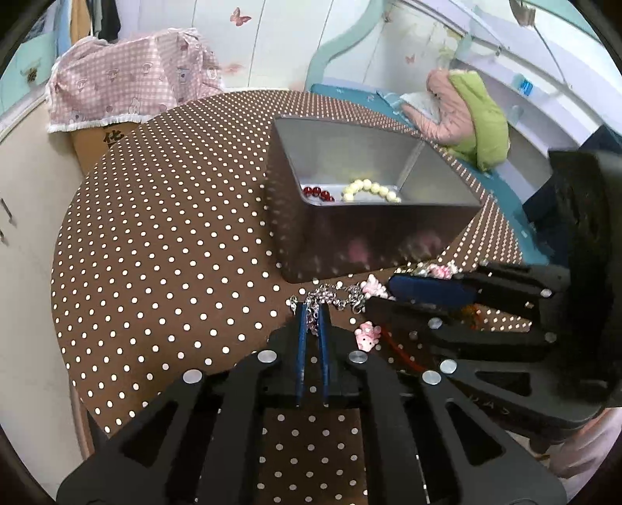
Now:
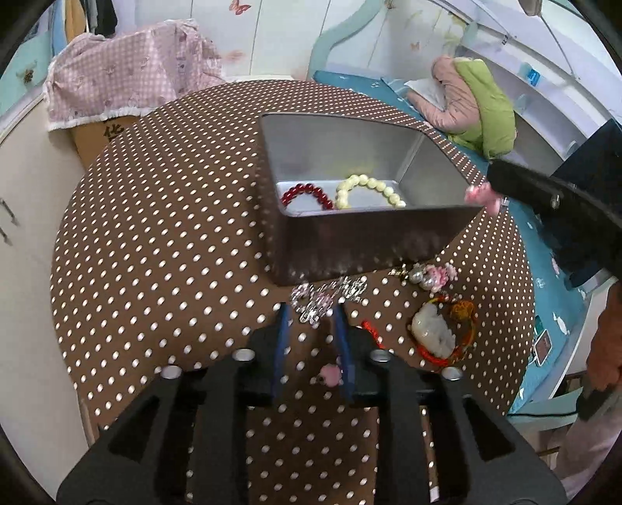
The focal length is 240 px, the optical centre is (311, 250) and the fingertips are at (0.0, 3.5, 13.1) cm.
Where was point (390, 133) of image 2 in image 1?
[394, 139]
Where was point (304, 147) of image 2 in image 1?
[315, 150]
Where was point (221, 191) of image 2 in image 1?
[230, 192]
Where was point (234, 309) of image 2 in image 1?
[245, 305]
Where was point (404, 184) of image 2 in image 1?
[405, 190]
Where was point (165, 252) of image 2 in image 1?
[174, 249]
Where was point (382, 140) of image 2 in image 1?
[386, 146]
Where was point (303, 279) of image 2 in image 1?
[313, 276]
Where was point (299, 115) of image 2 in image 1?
[311, 120]
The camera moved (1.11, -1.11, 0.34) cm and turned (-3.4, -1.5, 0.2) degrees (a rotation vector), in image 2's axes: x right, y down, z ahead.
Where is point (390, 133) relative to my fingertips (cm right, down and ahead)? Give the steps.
Same point in image 1: (394, 139)
Lens distortion: too large to triangulate
Depth ≈ 17.7 cm
Right of the camera ≈ 6.7 cm
Down from the camera ≈ -9.9 cm
From the fingertips = (right, down, depth) - fingertips = (6.7, -9.9, 17.7) - (0.0, 3.5, 13.1) = (6.7, -13.4, 4.6) cm
Would closing now pinch that exact spot? no
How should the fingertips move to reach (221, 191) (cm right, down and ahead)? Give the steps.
Same point in image 1: (230, 192)
Lens distortion: too large to triangulate
Depth ≈ 18.5 cm
Right of the camera ≈ -7.5 cm
Down from the camera ≈ -4.9 cm
From the fingertips = (right, down, depth) - fingertips = (-7.5, -4.9, 18.5) - (0.0, 3.5, 13.1) = (-7.5, -8.4, 5.4) cm
Would closing now pinch that exact spot? no
